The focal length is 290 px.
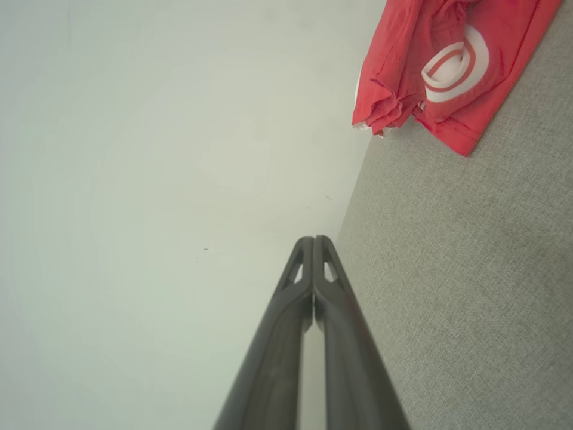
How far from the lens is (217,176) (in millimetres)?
634

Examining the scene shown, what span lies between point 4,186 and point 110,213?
17.3cm

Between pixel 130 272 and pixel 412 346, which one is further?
pixel 130 272

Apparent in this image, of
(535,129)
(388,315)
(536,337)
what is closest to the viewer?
(536,337)

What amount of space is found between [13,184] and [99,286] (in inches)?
10.87

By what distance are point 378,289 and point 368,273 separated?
1.51 inches

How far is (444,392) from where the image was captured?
183 millimetres

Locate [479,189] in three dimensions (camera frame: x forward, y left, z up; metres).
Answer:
(0.196, -0.141, 0.020)

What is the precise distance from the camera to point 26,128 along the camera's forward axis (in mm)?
554

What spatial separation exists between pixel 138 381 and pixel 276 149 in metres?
0.80

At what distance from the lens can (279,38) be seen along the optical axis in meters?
0.53

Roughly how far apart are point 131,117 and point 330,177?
0.40 metres

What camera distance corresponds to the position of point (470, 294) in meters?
0.18

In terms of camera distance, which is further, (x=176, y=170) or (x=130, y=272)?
(x=130, y=272)

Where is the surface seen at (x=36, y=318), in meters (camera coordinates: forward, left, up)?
(0.700, 0.569, -0.236)

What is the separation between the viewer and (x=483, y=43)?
0.19m

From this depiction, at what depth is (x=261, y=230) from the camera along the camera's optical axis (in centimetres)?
67.2

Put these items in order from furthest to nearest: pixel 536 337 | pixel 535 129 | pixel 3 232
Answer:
1. pixel 3 232
2. pixel 535 129
3. pixel 536 337

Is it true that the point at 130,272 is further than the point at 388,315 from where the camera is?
Yes

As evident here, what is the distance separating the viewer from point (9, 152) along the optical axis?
559 millimetres

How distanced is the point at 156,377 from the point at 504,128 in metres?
1.01

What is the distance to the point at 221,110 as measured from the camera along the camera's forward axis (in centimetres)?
58.6

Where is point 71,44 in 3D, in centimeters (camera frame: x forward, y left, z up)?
(53.4, 35.5, 28.2)
